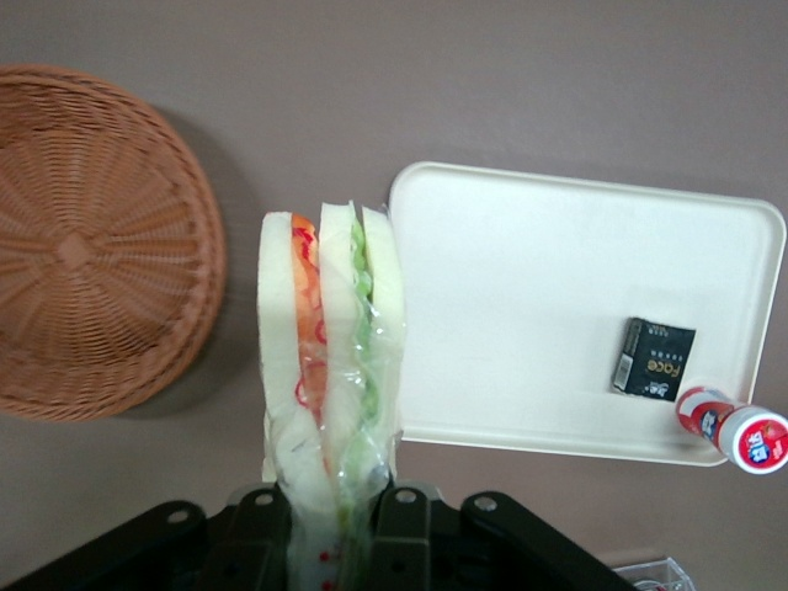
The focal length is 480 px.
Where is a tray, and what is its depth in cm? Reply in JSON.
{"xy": [530, 270], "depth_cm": 45.6}
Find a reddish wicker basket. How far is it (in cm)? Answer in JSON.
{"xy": [113, 267], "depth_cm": 43.0}
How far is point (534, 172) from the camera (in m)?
0.446
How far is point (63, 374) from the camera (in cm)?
43.9
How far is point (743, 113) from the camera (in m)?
0.443
